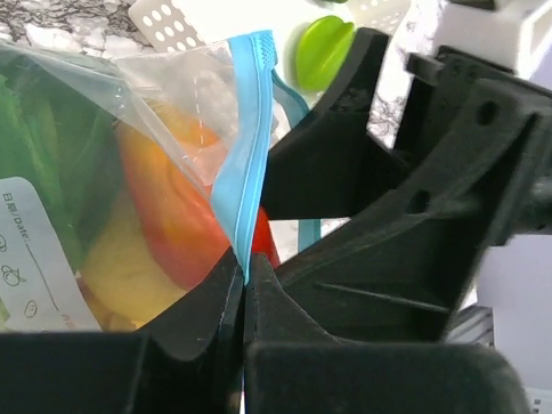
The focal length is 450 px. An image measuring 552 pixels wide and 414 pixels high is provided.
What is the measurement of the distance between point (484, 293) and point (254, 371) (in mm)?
944

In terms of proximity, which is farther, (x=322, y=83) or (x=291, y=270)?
(x=322, y=83)

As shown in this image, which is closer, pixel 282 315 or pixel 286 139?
pixel 282 315

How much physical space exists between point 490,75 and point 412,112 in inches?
2.66

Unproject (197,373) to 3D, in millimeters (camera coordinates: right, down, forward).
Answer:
(-9, 19, 51)

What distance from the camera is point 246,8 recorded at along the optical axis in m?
0.455

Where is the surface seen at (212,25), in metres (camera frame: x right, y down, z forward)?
(-0.061, -0.174, 0.427)

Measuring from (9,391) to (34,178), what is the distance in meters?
0.130

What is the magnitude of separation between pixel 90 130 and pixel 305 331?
0.111 m

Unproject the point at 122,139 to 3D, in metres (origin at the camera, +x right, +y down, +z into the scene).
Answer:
(-0.053, -0.023, 0.154)

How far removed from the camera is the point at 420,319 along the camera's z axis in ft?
0.568

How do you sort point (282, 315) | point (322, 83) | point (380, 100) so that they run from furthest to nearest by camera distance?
point (380, 100), point (322, 83), point (282, 315)

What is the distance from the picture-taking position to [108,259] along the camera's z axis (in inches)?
5.90

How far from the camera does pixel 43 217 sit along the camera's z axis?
14.4cm

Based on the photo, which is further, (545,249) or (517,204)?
(545,249)

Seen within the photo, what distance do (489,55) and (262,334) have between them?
5.55 inches

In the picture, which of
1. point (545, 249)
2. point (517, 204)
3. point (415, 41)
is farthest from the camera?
point (545, 249)

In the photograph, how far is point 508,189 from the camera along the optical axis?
13.6cm

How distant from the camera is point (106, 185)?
0.152m

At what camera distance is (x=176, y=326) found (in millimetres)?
82

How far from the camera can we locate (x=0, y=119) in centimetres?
14.9

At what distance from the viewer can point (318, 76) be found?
1.567 feet

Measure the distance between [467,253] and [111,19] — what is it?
0.335 metres
